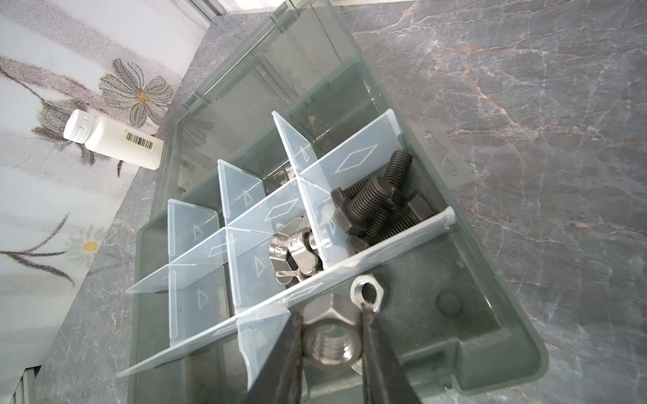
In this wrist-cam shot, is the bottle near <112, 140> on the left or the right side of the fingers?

Left.

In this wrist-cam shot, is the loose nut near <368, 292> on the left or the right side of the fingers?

Right.

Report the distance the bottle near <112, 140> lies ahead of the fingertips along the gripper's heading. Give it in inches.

10.1 in.

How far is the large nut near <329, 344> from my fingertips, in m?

0.007 m.

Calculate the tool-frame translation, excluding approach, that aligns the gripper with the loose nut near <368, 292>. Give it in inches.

Right 1.1 in, down 1.9 in.

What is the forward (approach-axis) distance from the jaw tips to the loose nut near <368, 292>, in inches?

2.2 in.

